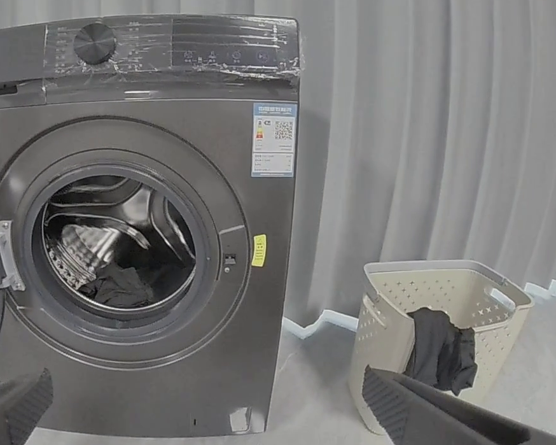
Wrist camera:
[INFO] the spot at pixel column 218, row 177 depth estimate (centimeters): 50.1
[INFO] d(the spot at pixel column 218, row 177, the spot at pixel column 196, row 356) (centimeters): 34.5
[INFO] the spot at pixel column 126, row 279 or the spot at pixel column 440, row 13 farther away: spot at pixel column 440, row 13
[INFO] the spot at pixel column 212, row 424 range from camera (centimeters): 66.5
